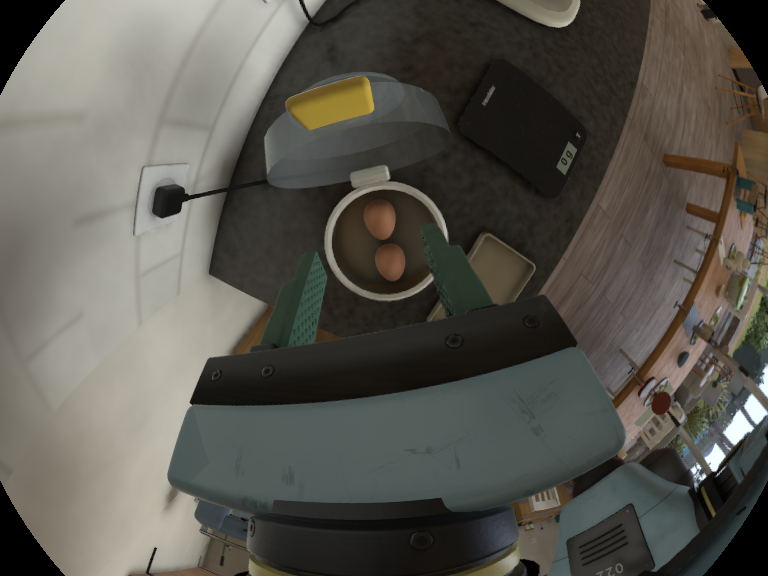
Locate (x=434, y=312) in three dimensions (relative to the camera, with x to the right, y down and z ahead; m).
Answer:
(0.090, 0.044, 0.455)

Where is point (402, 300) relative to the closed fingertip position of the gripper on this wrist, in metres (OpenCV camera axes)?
(0.041, 0.044, 0.315)

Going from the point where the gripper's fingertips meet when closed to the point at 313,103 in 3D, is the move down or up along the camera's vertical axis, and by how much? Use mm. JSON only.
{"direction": "up", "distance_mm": 69}

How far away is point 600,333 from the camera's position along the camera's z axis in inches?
63.56

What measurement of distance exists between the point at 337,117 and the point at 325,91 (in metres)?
0.03

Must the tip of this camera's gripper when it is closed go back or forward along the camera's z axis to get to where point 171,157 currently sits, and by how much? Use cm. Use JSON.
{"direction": "forward", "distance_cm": 5.4}

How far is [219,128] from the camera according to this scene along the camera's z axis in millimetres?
264

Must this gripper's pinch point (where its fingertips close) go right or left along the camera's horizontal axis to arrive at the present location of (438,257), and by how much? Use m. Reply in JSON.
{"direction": "right", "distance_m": 0.032}

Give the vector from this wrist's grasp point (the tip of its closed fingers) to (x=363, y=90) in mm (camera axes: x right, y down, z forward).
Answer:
(-2, -75, -51)

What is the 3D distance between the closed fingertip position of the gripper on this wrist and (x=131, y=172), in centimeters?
26.8

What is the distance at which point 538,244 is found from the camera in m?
0.42

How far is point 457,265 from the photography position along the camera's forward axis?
10.4 cm

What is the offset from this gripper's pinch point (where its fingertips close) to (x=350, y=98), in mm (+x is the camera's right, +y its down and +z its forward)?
(-9, -74, -46)

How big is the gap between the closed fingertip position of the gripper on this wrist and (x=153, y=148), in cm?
27.1

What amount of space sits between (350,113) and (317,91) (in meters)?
0.03

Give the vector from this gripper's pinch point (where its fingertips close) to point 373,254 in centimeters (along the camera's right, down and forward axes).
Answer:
(-0.8, -3.0, 23.8)

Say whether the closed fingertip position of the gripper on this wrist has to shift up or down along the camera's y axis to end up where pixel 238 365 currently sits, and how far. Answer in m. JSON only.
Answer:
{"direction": "down", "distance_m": 0.045}

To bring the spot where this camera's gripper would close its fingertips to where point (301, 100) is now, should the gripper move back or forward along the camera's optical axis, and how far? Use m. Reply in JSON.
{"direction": "back", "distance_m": 0.052}

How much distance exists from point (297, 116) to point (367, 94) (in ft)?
0.12

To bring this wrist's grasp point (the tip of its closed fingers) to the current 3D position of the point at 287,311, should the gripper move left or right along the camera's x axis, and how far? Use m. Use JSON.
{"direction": "left", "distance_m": 0.034}
